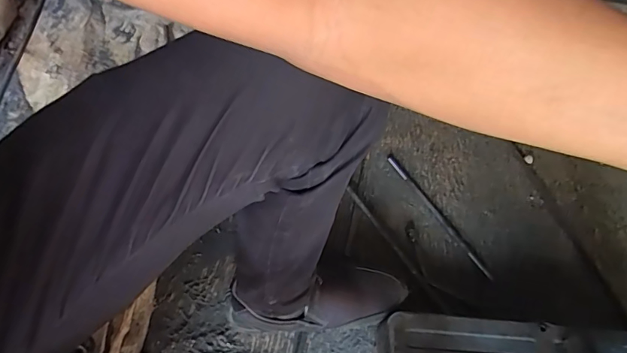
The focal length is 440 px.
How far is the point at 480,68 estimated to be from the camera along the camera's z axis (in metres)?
0.199

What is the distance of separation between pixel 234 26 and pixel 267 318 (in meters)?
0.476

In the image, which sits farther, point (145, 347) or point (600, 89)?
point (145, 347)

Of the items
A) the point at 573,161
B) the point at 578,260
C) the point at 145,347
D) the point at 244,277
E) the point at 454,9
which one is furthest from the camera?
the point at 573,161

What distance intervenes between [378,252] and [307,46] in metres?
0.562

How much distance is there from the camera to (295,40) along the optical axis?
0.679ft

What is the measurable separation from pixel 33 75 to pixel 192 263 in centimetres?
58.3

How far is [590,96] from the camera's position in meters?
0.196

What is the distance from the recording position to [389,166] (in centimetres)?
86.6

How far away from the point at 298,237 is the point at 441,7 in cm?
27.0

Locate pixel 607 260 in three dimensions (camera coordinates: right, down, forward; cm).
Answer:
(52.6, 15.2, 78.1)

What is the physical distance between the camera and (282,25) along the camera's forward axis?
0.199 meters

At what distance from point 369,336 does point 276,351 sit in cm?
14.3

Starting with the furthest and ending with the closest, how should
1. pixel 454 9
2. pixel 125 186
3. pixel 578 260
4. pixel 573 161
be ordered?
pixel 573 161 > pixel 578 260 > pixel 125 186 > pixel 454 9

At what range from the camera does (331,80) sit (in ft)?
0.786

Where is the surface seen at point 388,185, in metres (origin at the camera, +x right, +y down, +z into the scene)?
(0.143, 0.018, 0.830)

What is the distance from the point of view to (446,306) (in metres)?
0.693

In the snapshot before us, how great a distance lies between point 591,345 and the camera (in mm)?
575

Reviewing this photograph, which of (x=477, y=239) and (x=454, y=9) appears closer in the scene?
(x=454, y=9)

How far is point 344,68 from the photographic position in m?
0.220

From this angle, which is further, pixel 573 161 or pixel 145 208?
pixel 573 161

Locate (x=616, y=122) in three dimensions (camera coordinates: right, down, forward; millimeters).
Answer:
(139, -25, 201)

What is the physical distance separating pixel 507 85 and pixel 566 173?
78.6cm
